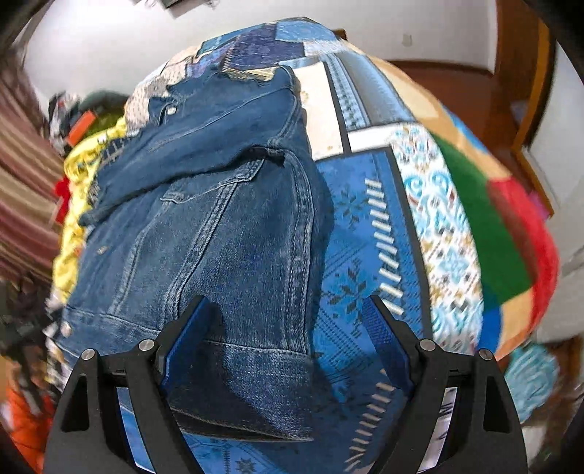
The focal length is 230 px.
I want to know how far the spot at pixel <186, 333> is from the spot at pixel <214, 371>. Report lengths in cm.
Looks like 2.9 cm.
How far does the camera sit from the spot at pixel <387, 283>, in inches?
Maybe 4.5 in.
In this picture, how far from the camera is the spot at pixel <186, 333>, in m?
About 0.078 m.
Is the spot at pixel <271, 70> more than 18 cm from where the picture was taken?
yes
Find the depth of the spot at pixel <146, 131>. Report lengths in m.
Around 0.354 m.
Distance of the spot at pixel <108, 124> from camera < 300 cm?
yes
